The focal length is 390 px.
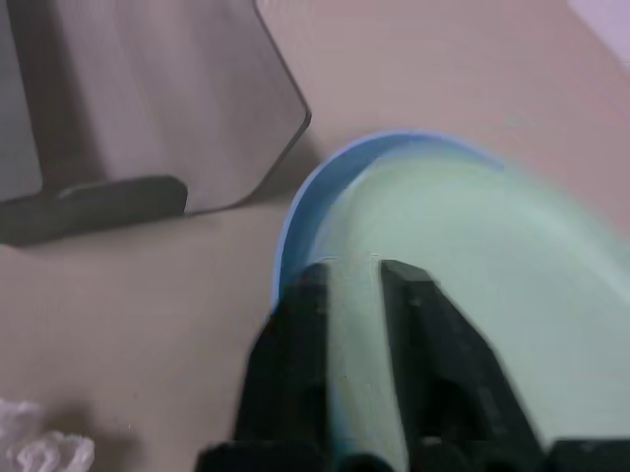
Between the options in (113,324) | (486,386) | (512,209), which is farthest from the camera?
(512,209)

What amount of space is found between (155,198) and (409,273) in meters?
0.088

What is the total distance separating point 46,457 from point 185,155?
0.110 m

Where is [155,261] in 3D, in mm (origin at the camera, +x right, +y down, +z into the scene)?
(-56, 9, 139)

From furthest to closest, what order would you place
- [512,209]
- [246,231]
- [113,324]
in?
[512,209] → [246,231] → [113,324]

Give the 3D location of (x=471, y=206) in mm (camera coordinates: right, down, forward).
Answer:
(76, -15, 184)

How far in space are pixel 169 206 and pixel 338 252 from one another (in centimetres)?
6.3

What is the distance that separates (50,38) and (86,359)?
0.426 ft

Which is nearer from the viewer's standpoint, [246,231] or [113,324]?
[113,324]

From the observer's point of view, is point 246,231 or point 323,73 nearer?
point 246,231

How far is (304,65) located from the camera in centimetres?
21.9

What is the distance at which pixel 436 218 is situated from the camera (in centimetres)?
17.2

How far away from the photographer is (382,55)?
0.846ft

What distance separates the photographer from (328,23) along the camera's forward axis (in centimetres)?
24.7

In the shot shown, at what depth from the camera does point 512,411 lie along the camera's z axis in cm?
6.1

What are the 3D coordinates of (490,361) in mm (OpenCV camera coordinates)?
(32, 22, 68)

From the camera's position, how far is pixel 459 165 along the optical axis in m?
0.189

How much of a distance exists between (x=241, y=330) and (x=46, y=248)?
70mm

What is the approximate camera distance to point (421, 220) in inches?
6.60

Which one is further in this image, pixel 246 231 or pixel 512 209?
pixel 512 209

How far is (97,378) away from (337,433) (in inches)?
2.87

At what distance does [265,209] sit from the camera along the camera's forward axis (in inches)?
6.44

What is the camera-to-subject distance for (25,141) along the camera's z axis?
0.112m
